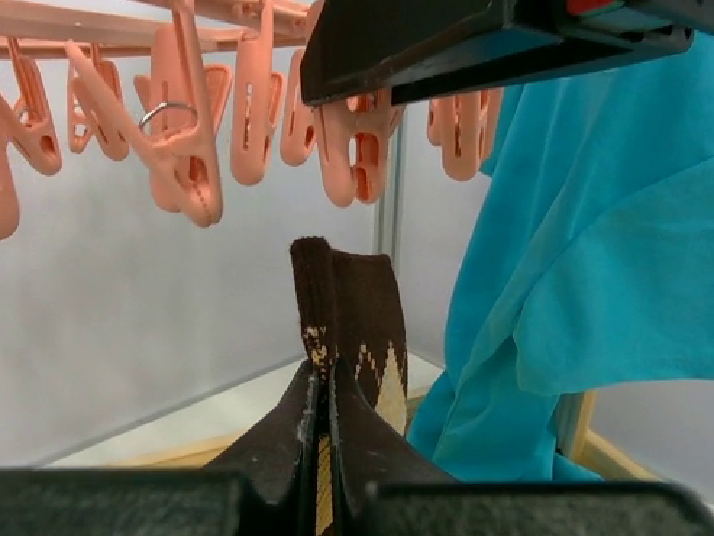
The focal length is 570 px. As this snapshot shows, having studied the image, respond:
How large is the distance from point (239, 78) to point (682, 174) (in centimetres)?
24.3

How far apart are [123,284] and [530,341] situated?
43.5 centimetres

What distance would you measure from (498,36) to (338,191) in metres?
0.08

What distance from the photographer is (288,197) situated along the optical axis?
0.73 meters

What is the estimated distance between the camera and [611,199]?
342 millimetres

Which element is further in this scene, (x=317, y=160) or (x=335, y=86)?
(x=317, y=160)

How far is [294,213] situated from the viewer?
0.74 meters

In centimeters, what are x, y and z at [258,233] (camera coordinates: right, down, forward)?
(-12.4, -4.2, 70.8)

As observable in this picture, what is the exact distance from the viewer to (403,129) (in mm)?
806

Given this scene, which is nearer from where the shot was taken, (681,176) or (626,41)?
(626,41)

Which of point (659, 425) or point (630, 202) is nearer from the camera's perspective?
point (630, 202)

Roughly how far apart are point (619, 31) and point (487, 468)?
0.46 meters

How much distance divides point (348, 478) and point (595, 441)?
533mm

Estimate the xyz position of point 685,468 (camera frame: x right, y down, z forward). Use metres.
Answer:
(0.352, 0.215, 0.610)

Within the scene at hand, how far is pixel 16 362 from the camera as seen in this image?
0.55 metres

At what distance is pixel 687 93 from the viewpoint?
0.31 metres

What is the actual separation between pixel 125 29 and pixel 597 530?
20.0 cm

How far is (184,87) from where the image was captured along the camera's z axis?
0.16m

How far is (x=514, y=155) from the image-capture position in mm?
563

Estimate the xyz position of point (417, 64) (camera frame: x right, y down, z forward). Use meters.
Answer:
(0.013, -0.045, 0.129)

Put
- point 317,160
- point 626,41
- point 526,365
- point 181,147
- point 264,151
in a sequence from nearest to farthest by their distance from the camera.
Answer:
point 626,41 → point 181,147 → point 264,151 → point 526,365 → point 317,160

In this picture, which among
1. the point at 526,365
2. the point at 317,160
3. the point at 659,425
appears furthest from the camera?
the point at 317,160

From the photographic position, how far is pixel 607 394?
0.67 metres
